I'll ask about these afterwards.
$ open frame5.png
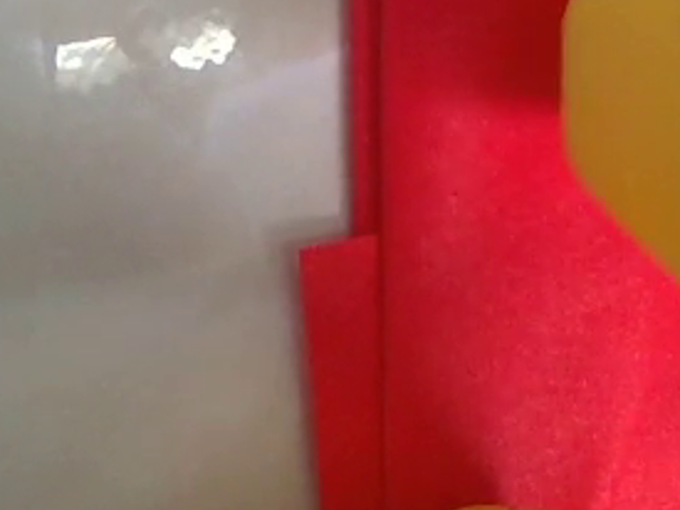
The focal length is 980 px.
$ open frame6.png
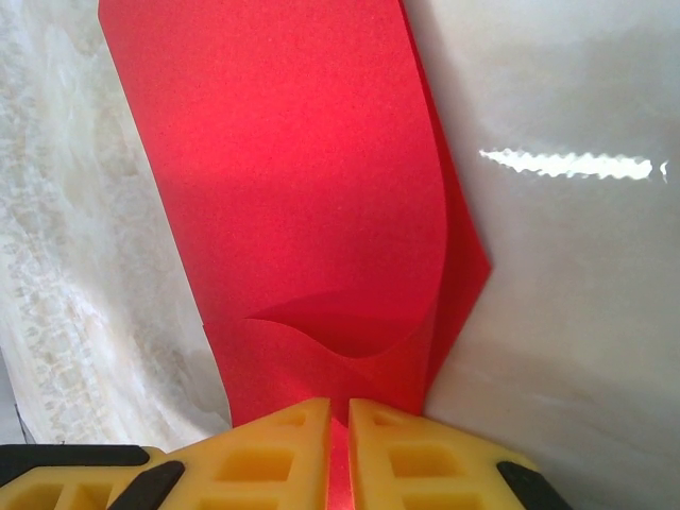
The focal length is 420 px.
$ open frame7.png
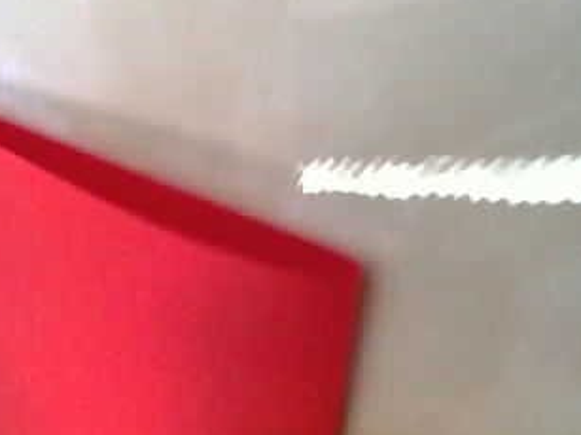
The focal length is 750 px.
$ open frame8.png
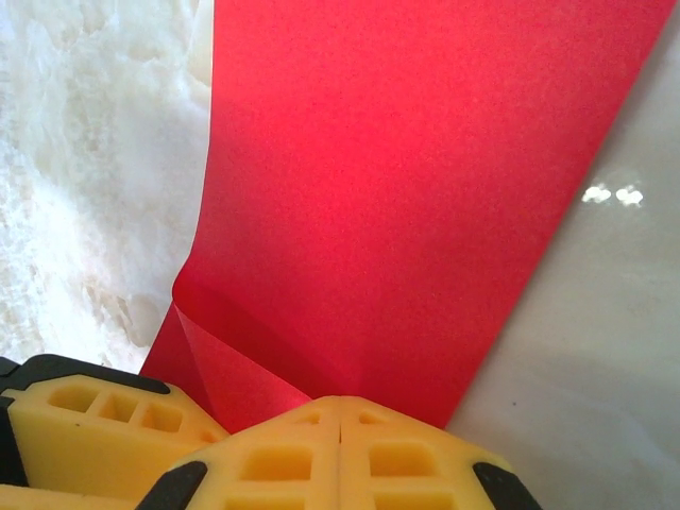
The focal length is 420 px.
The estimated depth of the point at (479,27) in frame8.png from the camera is 6.8 cm.
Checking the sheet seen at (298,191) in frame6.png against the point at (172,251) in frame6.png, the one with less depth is the sheet seen at (298,191) in frame6.png.
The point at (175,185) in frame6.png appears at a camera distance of 12.2 cm.
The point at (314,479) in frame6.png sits 6.0 cm from the camera.
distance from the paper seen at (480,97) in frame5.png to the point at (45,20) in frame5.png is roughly 3.5 cm
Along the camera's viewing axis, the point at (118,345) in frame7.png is 9.7 cm out.
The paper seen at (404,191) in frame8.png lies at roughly 8.3 cm from the camera.
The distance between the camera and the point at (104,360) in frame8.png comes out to 21.2 cm.
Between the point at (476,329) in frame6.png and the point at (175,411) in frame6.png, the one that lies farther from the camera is the point at (175,411) in frame6.png.
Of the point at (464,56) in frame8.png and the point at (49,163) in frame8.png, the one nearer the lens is the point at (464,56) in frame8.png.
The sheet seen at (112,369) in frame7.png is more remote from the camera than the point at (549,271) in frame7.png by 3.4 cm.
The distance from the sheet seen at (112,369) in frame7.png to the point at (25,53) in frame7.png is 4.5 cm.
